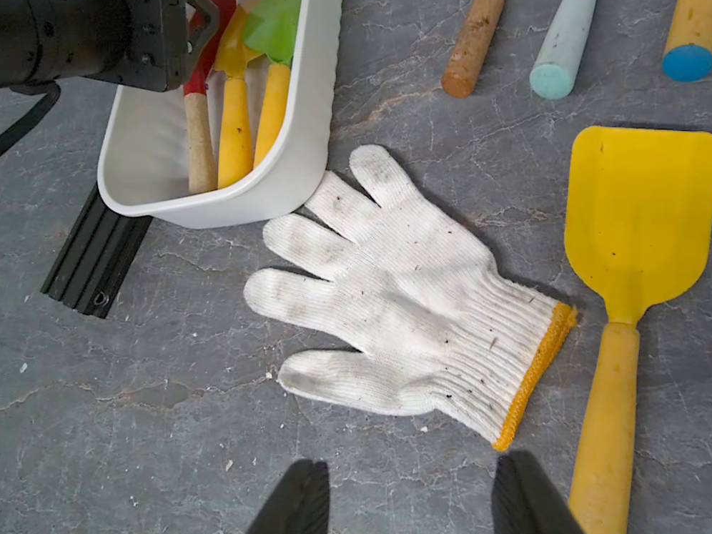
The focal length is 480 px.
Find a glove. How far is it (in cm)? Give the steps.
Pixel: (402, 290)
Edges: (276, 218), (517, 425)
Size in pixels = √((517 − 276)² + (425 − 218)²) = 318 px
Physical size ≈ 20.6 cm
Depth = focal length × physical size ÷ size in pixels = 480 × 20.6 ÷ 318 = 31.1 cm
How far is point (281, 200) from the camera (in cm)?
32.2
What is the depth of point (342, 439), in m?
0.284
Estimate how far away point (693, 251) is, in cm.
24.7
